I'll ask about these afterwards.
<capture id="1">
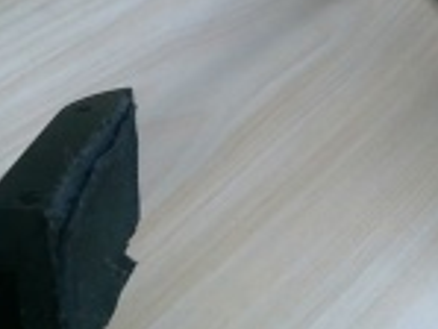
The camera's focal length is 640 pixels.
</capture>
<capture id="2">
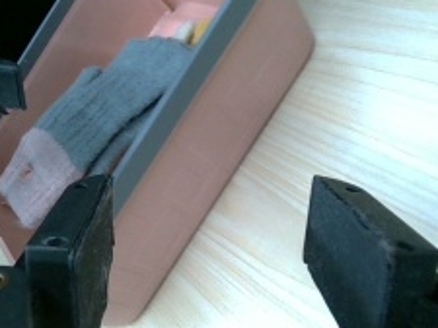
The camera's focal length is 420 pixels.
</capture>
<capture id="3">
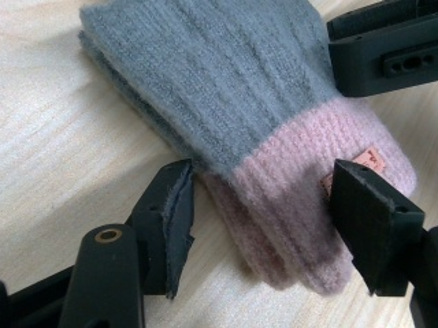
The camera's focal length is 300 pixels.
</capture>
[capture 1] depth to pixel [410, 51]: 29.2 cm.
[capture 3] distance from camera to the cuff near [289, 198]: 9.0 cm.
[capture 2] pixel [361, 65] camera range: 26.6 cm.
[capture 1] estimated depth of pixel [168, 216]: 24.4 cm.
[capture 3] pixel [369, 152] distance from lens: 10.2 cm.
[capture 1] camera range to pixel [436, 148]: 27.9 cm.
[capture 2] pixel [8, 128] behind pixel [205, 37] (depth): 12.6 cm.
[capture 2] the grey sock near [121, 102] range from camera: 25.8 cm.
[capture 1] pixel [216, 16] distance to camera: 27.3 cm.
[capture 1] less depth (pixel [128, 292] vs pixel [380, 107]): Pixel [128, 292].
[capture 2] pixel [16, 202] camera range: 25.7 cm.
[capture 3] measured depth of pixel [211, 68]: 9.3 cm.
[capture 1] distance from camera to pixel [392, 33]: 29.2 cm.
